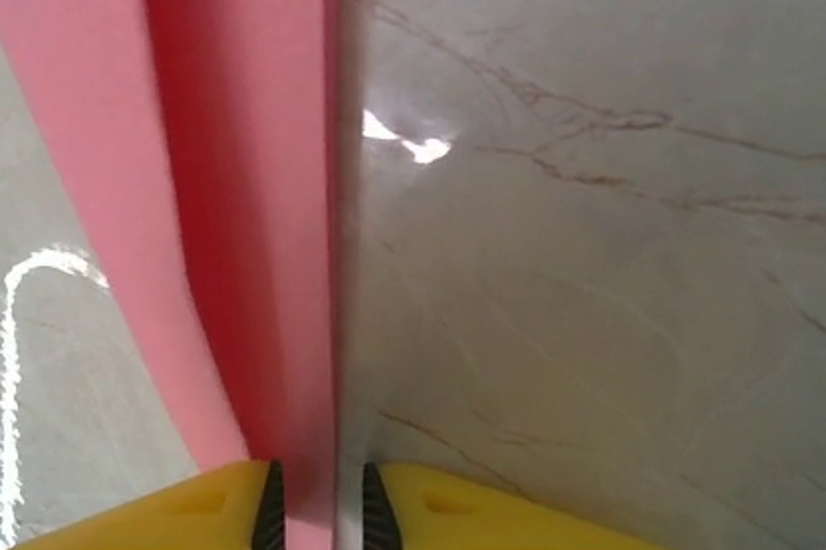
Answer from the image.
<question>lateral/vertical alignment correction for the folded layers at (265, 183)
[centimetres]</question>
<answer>left 0.6 / up 3.9</answer>
